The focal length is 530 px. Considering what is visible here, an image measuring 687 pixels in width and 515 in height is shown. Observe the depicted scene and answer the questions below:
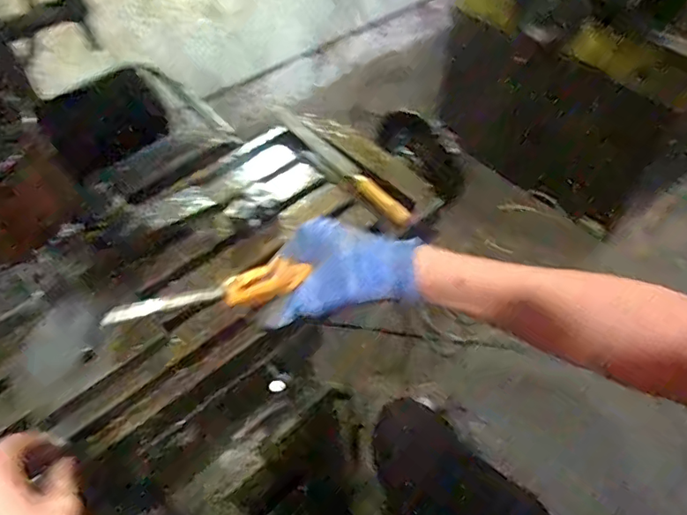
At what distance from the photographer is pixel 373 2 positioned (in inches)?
82.90

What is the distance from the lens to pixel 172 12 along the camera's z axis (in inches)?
64.65

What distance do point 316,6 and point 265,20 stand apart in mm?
222

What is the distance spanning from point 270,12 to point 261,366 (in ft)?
5.080

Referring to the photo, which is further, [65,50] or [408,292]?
[65,50]

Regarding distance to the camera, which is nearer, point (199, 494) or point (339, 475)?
point (199, 494)

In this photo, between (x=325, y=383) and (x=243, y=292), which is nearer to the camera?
(x=243, y=292)

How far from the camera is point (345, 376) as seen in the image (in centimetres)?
68.5

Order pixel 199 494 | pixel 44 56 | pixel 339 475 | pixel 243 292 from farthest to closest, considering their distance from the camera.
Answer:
pixel 44 56, pixel 339 475, pixel 199 494, pixel 243 292

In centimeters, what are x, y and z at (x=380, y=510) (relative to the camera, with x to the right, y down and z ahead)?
(4.5, 30.7, 64.7)

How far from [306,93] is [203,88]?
1.565 feet

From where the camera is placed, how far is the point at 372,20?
2280 millimetres

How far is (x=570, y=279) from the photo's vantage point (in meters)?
0.387

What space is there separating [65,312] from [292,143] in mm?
340

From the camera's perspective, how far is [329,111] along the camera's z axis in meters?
2.360

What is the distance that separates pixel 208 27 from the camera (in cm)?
173.0

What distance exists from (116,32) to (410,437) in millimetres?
1500

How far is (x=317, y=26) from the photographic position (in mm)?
1999

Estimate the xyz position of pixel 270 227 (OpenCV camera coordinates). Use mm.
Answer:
(-81, -34, 586)

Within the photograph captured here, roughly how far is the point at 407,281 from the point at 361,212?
0.728 feet

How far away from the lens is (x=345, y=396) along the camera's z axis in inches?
26.82

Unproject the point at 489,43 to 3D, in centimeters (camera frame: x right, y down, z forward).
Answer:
(31.8, -46.8, 117.0)

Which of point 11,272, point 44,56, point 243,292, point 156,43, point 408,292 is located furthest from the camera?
point 156,43
